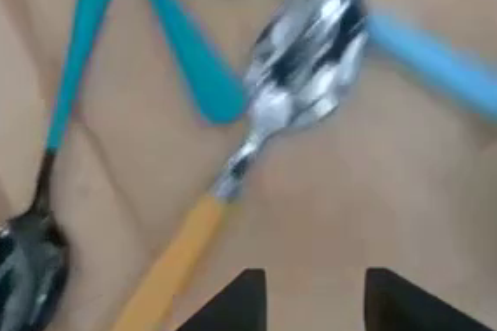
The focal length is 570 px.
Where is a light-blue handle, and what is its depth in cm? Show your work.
Location: (456, 75)
Edges: (434, 87), (454, 50)
Size in the image = sqrt((454 - 434)^2 + (87 - 50)^2) = 42 px
Physical size ≈ 1.6 cm
Depth = focal length * physical size / size in the image = 570 * 1.6 / 42 = 21.7 cm
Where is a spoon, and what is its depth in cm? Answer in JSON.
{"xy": [309, 51], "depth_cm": 21.2}
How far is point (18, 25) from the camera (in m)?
0.240
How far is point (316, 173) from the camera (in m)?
0.236
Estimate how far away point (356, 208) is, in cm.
23.6
